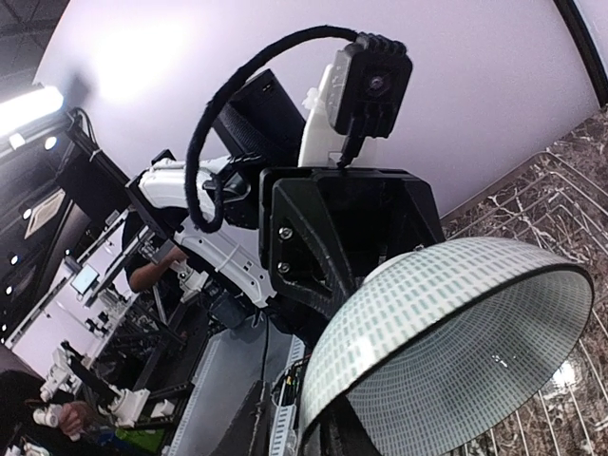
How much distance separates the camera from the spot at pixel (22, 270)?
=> 3.163 m
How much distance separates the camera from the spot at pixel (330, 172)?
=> 0.184 m
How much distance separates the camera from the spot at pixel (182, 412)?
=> 0.750 m
